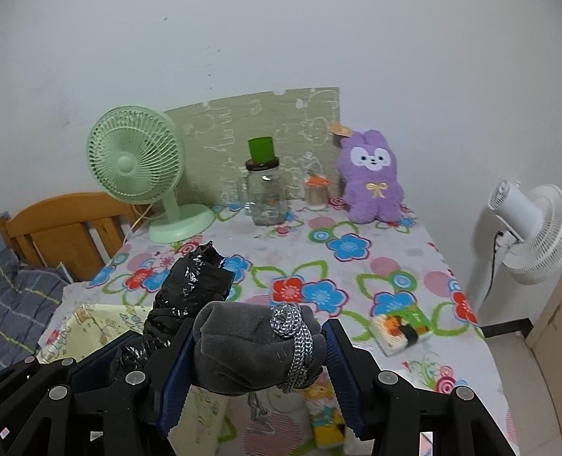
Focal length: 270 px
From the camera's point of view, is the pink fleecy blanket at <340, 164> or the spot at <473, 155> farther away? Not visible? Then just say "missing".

missing

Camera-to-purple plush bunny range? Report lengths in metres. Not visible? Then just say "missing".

It's roughly 0.552 m from the lens.

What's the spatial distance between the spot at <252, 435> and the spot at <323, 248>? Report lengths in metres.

I get 0.353 m.

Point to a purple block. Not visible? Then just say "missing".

missing

